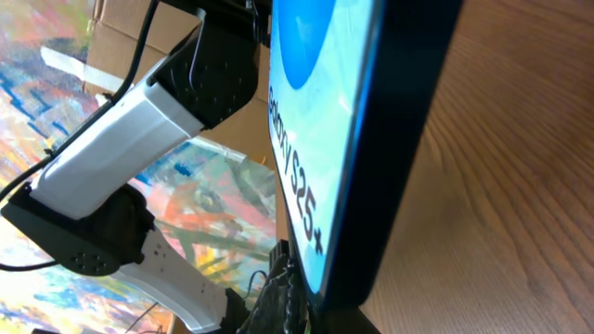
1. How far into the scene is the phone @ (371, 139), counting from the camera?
3.7 centimeters
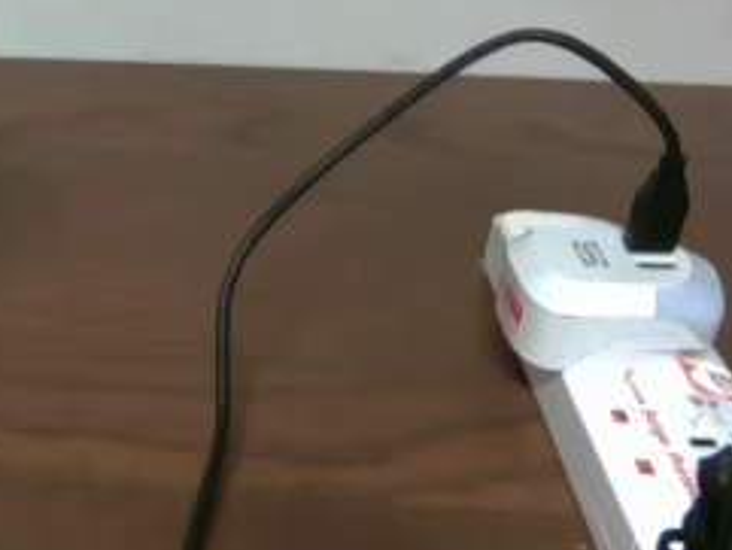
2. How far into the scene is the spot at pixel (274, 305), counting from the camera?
39.8 centimeters
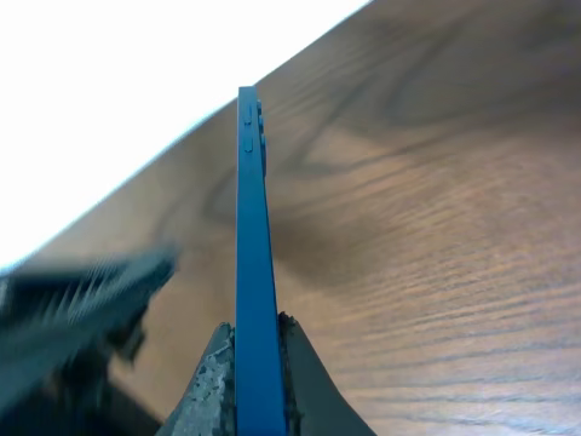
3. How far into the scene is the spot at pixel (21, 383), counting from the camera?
10.5 centimeters
